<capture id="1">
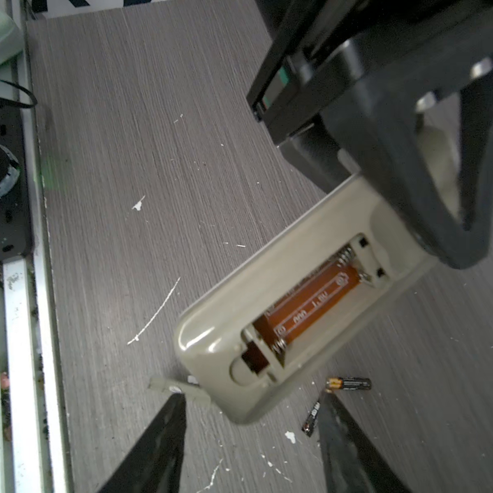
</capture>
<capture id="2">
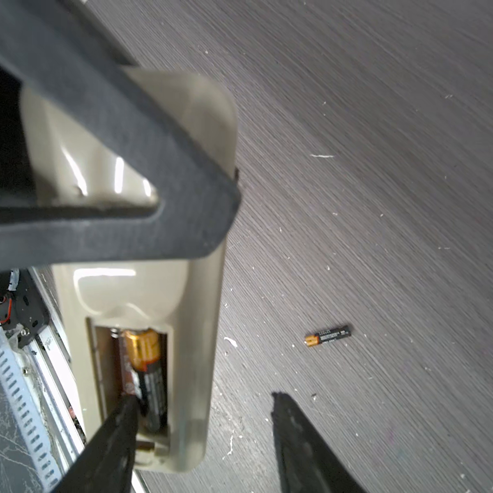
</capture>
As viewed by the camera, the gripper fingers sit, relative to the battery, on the right.
